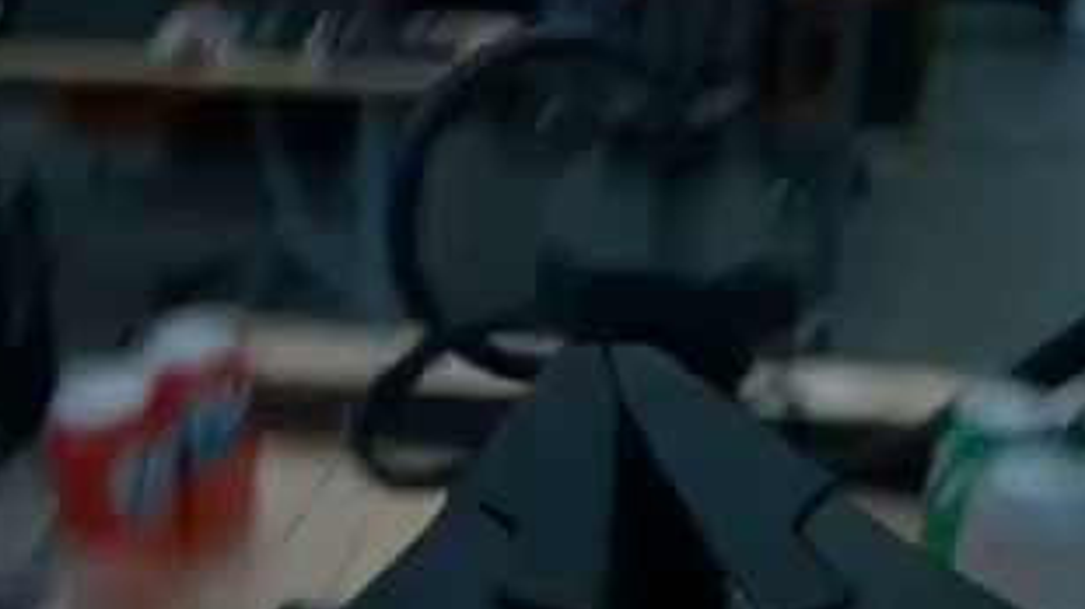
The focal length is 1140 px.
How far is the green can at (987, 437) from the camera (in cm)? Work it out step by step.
Real size ~ 8.7 cm
Endpoints: (925, 512), (1028, 389)
Size in pixels = sqrt((1028 - 925)**2 + (512 - 389)**2) = 160 px
Depth = focal length * real size / size in pixels = 1140 * 8.7 / 160 = 62.0 cm
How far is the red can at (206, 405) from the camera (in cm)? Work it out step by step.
Real size ~ 14.1 cm
Endpoints: (190, 308), (229, 543)
Size in pixels = sqrt((229 - 190)**2 + (543 - 308)**2) = 238 px
Depth = focal length * real size / size in pixels = 1140 * 14.1 / 238 = 67.5 cm
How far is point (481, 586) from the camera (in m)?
0.06
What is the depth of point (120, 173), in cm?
375.9
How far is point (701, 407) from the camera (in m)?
0.09
